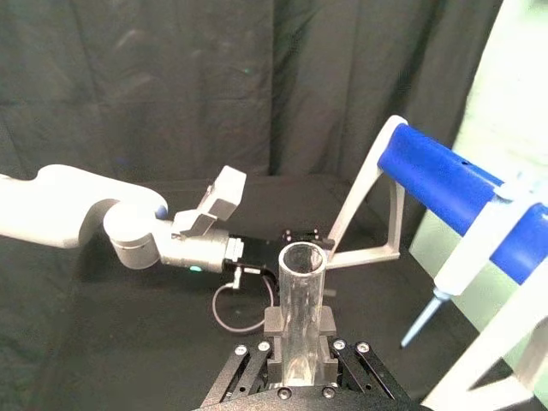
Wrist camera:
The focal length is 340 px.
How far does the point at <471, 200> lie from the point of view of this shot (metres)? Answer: I'd say 0.362 metres.
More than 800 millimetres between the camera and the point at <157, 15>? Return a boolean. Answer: false
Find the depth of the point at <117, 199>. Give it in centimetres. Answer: Maybe 43.6 centimetres.
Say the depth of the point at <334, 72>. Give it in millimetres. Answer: Close to 780 millimetres.
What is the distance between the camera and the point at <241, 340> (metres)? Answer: Maybe 0.470 metres.
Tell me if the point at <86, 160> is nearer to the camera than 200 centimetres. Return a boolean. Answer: true
